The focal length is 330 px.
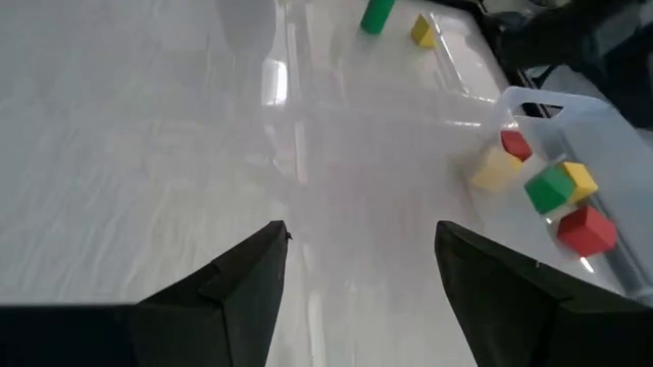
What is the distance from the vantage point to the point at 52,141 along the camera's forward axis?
0.24m

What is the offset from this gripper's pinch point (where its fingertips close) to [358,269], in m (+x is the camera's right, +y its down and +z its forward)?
(0.014, 0.047, 0.143)

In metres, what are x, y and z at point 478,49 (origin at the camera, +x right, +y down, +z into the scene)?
(0.228, -0.202, 0.496)

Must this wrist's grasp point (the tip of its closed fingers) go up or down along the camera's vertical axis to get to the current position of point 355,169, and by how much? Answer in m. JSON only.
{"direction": "up", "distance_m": 0.031}

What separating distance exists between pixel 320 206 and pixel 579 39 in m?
0.19

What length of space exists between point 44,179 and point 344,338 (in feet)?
0.76

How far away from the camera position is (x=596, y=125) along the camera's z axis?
1.098 ft

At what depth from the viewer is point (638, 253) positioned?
31.1 centimetres

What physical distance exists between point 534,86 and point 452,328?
359 mm

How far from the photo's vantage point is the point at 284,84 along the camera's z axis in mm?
340

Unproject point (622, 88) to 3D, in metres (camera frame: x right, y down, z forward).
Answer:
(0.189, -0.061, 0.209)

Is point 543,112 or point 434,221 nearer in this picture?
point 434,221

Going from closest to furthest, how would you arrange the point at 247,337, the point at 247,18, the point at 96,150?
1. the point at 247,337
2. the point at 96,150
3. the point at 247,18

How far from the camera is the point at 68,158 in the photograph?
237 millimetres

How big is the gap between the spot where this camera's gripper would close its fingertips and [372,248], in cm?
16.2

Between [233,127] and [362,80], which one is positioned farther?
[362,80]

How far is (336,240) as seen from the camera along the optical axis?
261 millimetres

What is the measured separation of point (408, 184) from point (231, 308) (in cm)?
27.0

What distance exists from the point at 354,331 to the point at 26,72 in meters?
0.33

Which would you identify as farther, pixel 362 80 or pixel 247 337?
pixel 362 80

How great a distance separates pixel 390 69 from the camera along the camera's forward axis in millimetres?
405

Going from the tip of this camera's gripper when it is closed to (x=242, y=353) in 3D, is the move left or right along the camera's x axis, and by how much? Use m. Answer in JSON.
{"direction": "left", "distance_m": 0.028}

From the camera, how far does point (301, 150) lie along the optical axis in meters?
0.30

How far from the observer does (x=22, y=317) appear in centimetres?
3.5

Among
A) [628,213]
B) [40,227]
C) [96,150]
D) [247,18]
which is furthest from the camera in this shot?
[247,18]

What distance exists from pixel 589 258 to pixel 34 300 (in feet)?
1.45

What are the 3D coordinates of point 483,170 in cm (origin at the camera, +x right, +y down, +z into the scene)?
(14.8, -1.2, 31.2)
